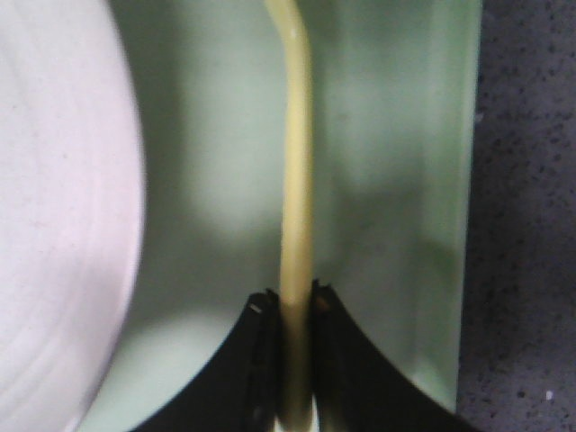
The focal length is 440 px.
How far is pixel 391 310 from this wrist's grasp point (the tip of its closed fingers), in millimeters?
36

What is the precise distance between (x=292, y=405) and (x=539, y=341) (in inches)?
3.49

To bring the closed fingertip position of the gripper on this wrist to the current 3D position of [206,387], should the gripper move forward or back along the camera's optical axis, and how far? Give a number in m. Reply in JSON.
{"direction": "back", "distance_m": 0.044}

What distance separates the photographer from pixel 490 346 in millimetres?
140

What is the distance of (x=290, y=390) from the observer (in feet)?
0.322

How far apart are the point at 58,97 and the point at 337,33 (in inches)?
3.05

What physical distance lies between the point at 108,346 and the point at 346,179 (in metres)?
0.077

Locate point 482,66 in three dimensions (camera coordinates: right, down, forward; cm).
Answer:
(5.7, -4.0, 12.8)

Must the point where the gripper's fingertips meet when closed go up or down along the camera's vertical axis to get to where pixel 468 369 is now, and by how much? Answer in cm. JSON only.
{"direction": "down", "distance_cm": 2.0}

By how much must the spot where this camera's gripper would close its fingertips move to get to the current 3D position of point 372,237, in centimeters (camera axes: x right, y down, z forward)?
(2.3, -2.2, 1.6)

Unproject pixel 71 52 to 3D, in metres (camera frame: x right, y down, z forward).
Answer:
(-0.053, -0.038, 0.112)

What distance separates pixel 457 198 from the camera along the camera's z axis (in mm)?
124

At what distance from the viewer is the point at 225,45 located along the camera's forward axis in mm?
125

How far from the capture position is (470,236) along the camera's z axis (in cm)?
13.5

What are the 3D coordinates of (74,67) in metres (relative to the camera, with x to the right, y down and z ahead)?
(-0.053, -0.035, 0.113)

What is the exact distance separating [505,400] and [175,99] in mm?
139

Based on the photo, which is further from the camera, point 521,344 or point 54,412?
point 521,344

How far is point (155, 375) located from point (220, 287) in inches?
1.41

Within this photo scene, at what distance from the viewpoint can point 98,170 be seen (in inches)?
4.59

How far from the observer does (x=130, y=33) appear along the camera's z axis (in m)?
0.125

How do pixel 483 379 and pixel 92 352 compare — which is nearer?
pixel 92 352

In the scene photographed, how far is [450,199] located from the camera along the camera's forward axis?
0.412 ft

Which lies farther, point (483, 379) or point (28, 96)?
point (483, 379)

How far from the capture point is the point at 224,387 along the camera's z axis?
2.86 inches

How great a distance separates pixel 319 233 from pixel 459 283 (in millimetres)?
42
